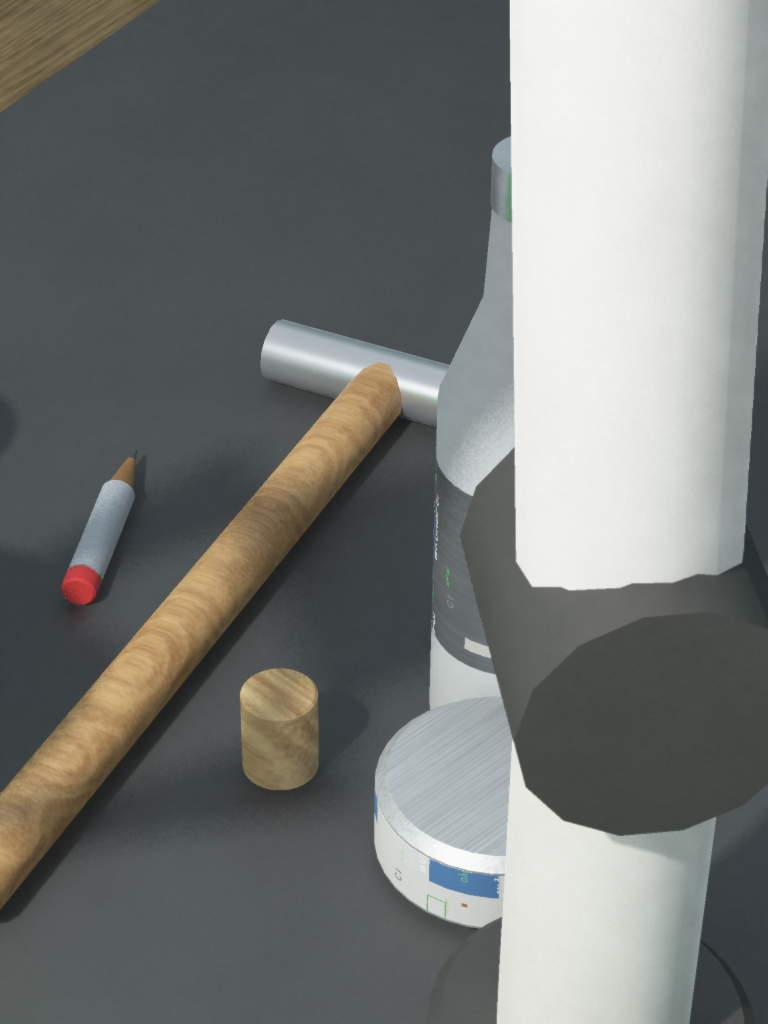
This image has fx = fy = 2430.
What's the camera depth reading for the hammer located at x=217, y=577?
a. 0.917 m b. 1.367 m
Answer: a
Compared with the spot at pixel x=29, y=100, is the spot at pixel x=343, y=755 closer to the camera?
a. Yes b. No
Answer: a
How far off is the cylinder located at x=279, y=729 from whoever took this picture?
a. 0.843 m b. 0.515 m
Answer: a
